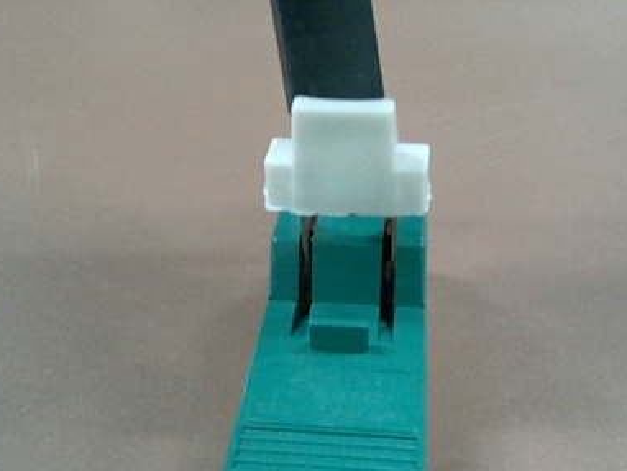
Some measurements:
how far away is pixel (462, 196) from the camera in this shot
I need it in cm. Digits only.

26.7

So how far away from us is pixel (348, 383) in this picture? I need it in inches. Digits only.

5.8

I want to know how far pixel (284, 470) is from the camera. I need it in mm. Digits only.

130

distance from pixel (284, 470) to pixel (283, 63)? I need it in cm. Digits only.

9.8

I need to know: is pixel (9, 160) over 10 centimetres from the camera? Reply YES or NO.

YES

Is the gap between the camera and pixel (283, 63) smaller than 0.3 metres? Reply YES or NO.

YES

